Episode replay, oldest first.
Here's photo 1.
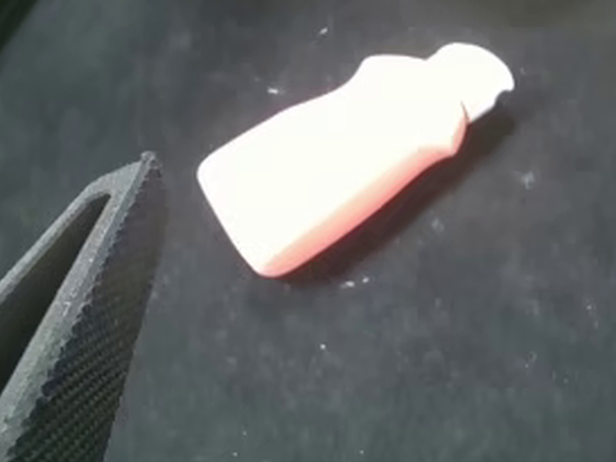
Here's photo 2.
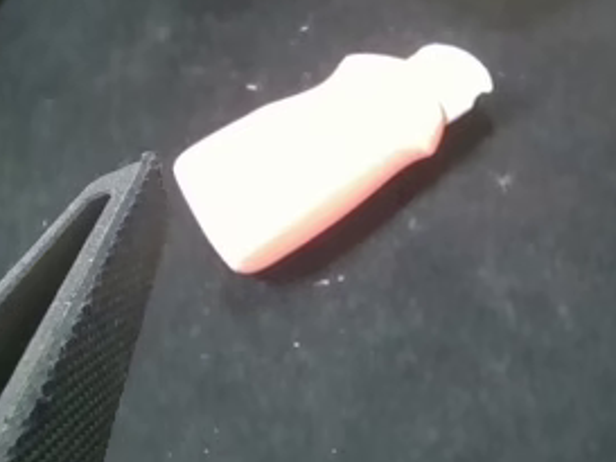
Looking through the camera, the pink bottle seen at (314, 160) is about 256 mm away.
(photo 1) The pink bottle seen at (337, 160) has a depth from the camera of 256 mm.
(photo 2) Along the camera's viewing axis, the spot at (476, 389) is 228 mm out.
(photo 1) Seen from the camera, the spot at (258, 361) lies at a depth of 257 mm.
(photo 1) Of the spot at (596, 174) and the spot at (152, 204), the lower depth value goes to the spot at (152, 204).
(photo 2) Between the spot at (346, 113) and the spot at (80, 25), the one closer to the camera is the spot at (346, 113).
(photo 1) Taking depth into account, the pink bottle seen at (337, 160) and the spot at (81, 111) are 147 mm apart.
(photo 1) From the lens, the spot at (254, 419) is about 248 mm away.
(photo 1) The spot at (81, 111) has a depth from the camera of 345 mm.
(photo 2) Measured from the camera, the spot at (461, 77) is 266 mm away.
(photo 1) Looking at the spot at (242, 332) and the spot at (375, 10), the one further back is the spot at (375, 10).
